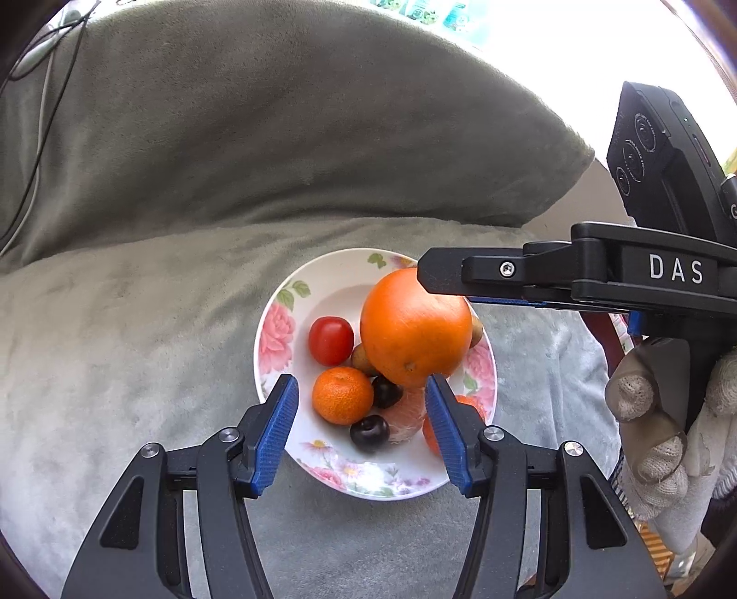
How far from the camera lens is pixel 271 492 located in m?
0.14

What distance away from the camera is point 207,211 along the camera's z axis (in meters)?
0.22

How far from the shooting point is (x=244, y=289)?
198mm

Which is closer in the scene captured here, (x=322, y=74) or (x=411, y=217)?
(x=322, y=74)

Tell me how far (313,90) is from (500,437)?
22.4 centimetres

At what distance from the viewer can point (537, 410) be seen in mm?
237

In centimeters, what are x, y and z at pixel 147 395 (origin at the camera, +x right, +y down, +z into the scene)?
(-14.2, 5.9, 13.9)

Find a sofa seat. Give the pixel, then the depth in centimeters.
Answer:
[137,346], 14.9 centimeters

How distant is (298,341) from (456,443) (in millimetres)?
127

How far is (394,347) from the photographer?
147 mm

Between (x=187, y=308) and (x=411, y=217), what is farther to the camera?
(x=411, y=217)

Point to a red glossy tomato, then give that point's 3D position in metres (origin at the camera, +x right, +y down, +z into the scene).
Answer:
[330, 340], at (-0.020, 0.022, 0.176)

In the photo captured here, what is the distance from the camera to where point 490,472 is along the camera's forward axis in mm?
63

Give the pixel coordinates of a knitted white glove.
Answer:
(653, 428)

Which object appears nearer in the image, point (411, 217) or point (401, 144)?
point (401, 144)

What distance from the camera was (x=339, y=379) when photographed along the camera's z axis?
0.530 feet

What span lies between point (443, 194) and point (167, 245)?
11.31 inches

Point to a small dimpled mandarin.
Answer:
[342, 395]

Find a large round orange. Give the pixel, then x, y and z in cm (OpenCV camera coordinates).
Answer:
(414, 330), at (2.7, 1.3, 14.4)

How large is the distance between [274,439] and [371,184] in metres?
0.24

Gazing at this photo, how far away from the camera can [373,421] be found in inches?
6.38

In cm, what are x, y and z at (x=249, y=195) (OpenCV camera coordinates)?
(-10.3, -10.0, 22.9)
